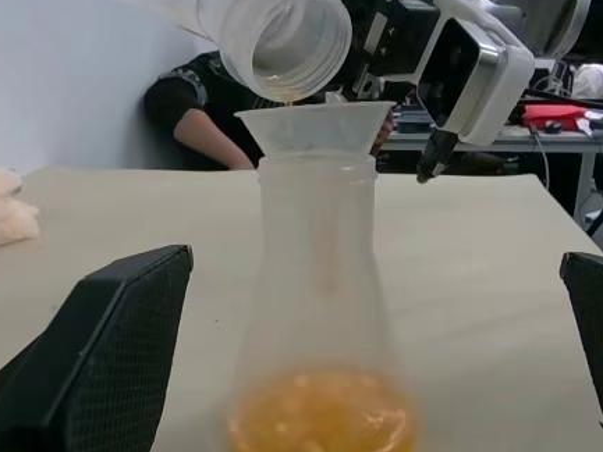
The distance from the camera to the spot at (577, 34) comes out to 11.7 inches.
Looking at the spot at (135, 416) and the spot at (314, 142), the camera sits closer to the spot at (135, 416).
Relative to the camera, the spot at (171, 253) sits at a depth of 3.8 inches.
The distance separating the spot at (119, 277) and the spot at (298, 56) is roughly 6.3 inches.
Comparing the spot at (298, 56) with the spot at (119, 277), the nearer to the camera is the spot at (119, 277).
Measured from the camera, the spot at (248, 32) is 8.2 inches away.
